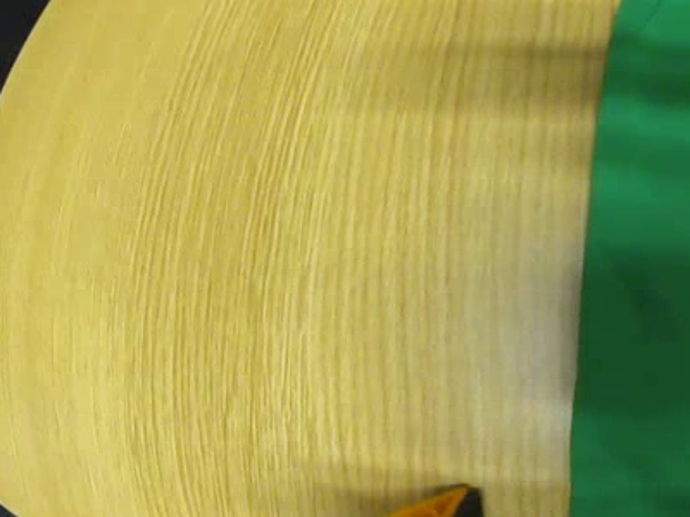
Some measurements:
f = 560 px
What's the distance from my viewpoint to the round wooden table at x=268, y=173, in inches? The depth is 7.2 in.
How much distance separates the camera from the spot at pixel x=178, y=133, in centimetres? Close to 21.0 cm.
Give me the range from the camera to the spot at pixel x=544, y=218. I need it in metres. Depth: 0.142 m.
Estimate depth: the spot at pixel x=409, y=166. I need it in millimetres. I'd estimate 162 mm.
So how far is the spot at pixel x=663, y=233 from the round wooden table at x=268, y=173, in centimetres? 12.6 cm
